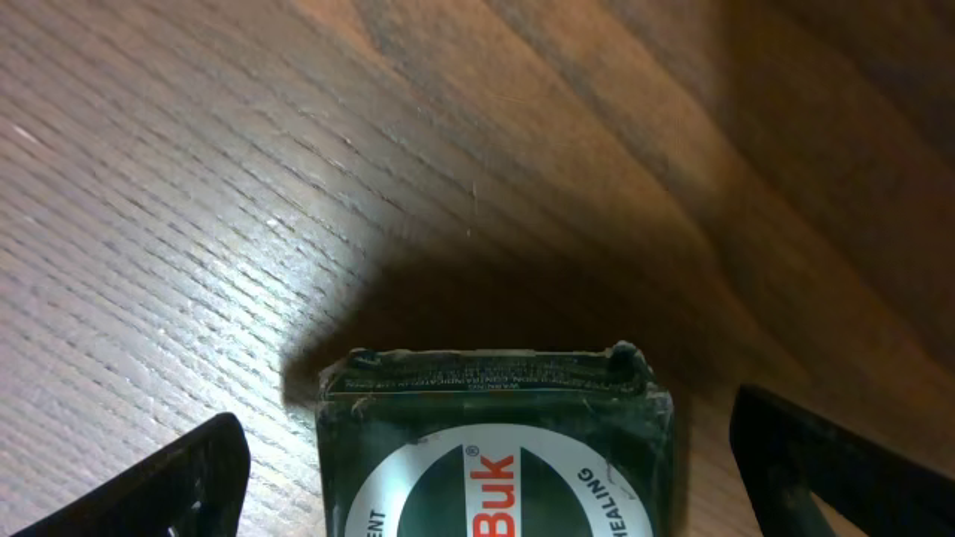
How far back from the lens is the teal packet?
8.2 cm
how much to move the arm left or right and up or down so it lines up with the teal packet
right: 0.2 cm, then up: 1.0 cm
